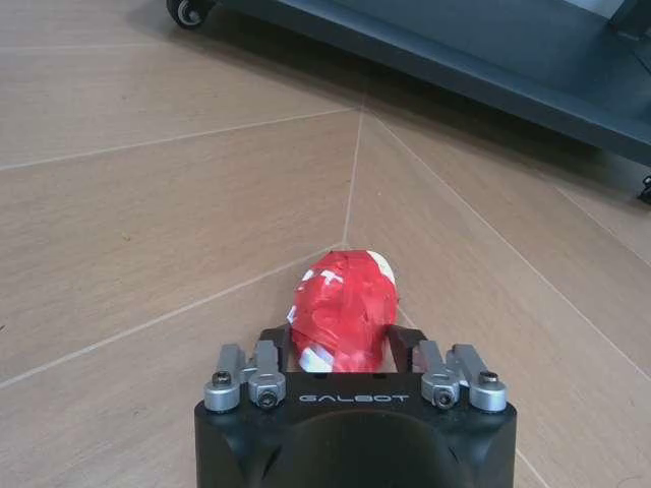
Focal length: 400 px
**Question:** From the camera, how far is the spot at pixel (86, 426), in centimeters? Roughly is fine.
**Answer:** 17

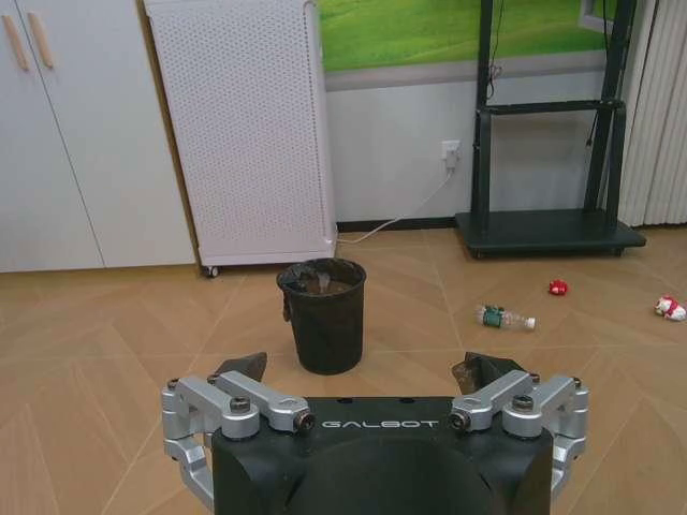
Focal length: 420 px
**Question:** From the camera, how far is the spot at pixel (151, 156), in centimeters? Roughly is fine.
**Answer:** 158

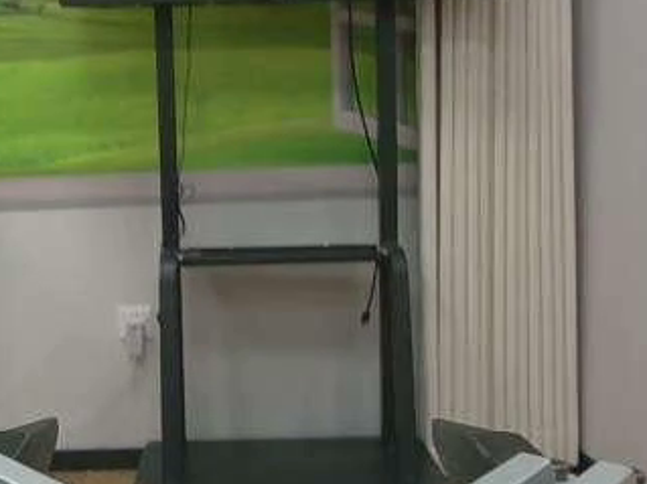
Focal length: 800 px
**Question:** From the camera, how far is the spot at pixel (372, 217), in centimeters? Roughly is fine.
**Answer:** 205

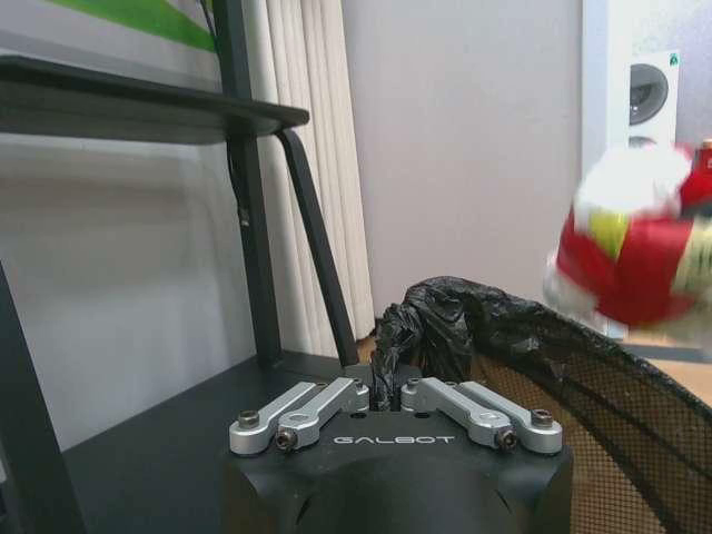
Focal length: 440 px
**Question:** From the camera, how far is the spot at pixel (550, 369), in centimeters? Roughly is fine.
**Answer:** 28

